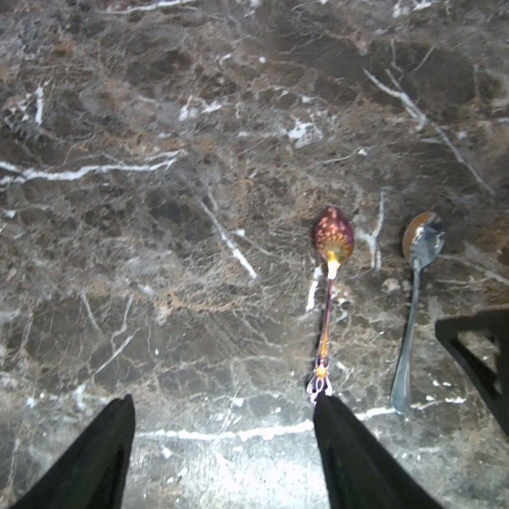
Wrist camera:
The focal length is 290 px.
1. How far does the TCP still need to travel forward to reach the level of the silver spoon at column 423, row 241?
0.170 m
2. distance left right from fingers to the silver spoon at column 423, row 241?
Right 0.184 m
3. Left or right: where is the iridescent spoon at column 332, row 228 relative to the jaws?
Right
